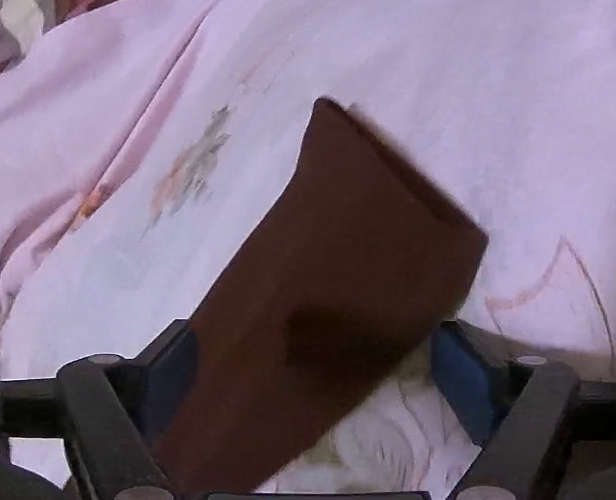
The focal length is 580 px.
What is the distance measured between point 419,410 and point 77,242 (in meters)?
0.473

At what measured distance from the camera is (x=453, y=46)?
20.5 cm

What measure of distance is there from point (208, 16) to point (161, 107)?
0.092 m

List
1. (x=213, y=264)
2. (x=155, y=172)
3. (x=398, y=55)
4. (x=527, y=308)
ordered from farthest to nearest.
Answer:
(x=155, y=172) → (x=213, y=264) → (x=398, y=55) → (x=527, y=308)

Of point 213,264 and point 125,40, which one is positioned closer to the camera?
point 213,264

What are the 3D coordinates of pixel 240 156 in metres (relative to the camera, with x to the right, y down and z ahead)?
(-0.040, -0.054, 0.338)

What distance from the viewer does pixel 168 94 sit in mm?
499

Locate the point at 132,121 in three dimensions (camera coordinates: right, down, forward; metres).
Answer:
(-0.165, -0.119, 0.518)

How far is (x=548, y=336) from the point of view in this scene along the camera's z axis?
13.0 centimetres

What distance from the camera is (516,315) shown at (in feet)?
0.459

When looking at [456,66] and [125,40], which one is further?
[125,40]

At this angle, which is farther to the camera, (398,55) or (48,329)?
(48,329)

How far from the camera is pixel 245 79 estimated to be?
0.394m

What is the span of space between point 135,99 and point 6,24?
0.202m

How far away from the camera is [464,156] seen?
0.584ft

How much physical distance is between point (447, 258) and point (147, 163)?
396mm

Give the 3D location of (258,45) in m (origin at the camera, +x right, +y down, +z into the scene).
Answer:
(-0.037, -0.150, 0.408)

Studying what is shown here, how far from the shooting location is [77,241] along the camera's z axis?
54.5cm

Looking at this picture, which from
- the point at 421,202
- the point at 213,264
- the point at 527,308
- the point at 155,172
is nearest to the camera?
the point at 527,308

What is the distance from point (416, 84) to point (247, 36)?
263 millimetres

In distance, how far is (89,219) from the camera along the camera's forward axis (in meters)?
0.540

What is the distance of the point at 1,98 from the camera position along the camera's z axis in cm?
55.2

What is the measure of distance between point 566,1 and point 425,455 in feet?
0.475
